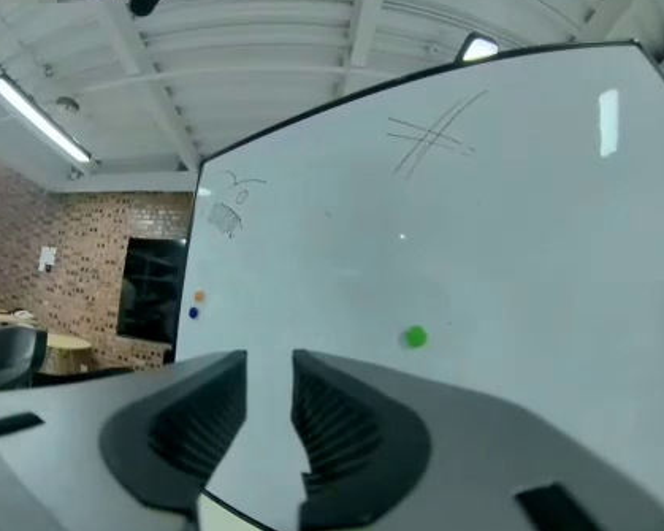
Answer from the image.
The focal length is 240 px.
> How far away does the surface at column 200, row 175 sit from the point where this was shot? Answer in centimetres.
Around 59.8 centimeters.
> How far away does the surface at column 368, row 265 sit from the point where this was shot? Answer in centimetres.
Around 37.8 centimeters.
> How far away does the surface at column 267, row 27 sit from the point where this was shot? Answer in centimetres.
Around 99.5 centimeters.
